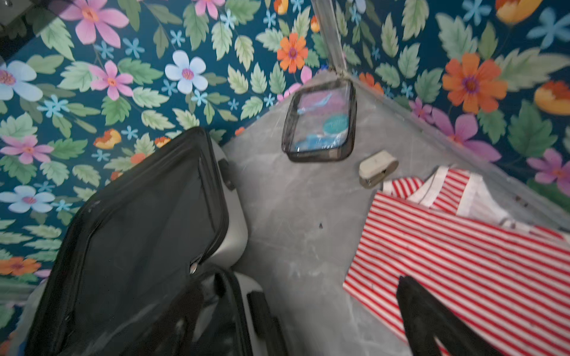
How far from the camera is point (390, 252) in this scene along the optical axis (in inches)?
10.75

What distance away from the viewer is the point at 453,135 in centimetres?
34.7

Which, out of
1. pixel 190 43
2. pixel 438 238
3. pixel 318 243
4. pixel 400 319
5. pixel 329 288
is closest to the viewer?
pixel 400 319

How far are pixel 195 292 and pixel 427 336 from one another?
0.10 m

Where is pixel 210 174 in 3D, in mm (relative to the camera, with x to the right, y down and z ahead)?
(-167, 3, 389)

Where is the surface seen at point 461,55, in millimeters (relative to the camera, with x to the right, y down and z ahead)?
(221, -147, 268)

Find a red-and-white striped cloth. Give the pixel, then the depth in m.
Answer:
[462,252], 0.244 m

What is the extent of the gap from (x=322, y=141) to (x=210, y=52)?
331 millimetres

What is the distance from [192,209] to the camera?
364 mm

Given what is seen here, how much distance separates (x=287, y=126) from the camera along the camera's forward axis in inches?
16.66

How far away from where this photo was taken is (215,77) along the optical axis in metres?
0.49

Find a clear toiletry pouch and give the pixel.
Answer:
(321, 126)

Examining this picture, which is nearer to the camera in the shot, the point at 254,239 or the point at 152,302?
the point at 152,302

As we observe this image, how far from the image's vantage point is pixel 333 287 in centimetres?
28.8

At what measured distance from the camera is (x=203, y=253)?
28.5 centimetres

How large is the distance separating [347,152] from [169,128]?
0.47 metres

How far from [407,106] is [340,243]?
0.976 ft

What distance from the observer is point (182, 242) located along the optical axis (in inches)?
13.11

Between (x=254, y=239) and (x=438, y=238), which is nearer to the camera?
(x=438, y=238)
